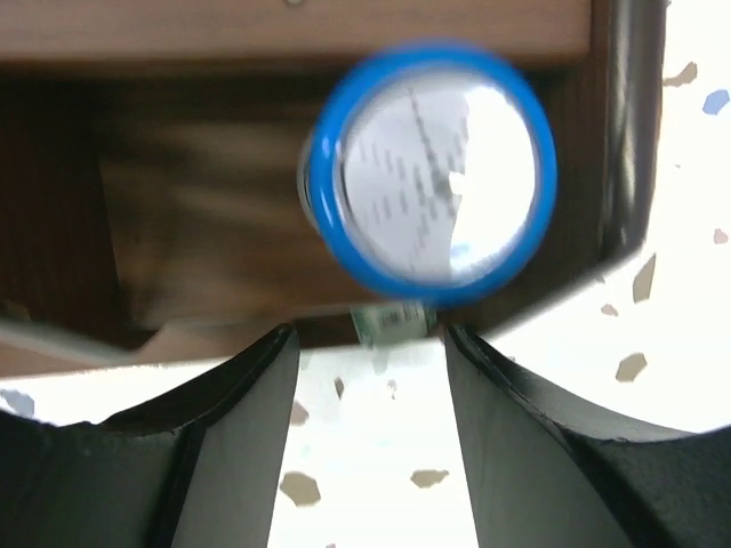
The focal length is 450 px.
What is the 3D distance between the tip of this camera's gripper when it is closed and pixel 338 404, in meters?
0.072

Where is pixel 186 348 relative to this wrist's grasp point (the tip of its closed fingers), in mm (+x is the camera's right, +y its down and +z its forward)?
(-61, 5, 0)

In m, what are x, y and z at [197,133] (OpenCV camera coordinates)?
(-0.040, -0.033, 0.101)

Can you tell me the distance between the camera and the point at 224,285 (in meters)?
0.107

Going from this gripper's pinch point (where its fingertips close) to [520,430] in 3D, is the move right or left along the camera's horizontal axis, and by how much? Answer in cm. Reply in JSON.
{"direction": "right", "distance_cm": 2.6}

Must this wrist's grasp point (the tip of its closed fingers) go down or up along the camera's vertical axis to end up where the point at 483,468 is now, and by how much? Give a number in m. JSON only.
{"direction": "down", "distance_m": 0.025}

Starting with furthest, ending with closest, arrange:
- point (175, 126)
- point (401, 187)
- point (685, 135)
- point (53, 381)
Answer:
point (685, 135), point (53, 381), point (175, 126), point (401, 187)

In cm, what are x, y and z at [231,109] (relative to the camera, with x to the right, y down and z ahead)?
(-3.2, -3.9, 10.1)

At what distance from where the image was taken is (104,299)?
0.096m

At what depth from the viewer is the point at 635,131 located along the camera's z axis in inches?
2.67

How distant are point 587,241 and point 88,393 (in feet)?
0.669

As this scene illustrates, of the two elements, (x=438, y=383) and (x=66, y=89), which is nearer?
(x=66, y=89)

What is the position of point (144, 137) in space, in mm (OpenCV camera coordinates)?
(-51, -32, 100)

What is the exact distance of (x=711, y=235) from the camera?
0.731 ft

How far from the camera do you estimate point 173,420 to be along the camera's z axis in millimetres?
72

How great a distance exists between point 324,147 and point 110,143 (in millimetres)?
62

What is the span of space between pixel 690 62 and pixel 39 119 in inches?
10.12

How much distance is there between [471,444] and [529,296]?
0.043m

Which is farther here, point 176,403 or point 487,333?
point 487,333

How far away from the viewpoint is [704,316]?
22.8 cm

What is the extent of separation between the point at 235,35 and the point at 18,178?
42mm

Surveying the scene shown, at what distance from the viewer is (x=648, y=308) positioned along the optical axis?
0.733ft

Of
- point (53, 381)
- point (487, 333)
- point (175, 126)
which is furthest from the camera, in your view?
point (53, 381)

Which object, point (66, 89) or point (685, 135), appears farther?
point (685, 135)

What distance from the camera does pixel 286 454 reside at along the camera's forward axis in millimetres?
207

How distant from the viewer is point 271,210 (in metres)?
0.105

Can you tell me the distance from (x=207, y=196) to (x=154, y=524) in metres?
0.067
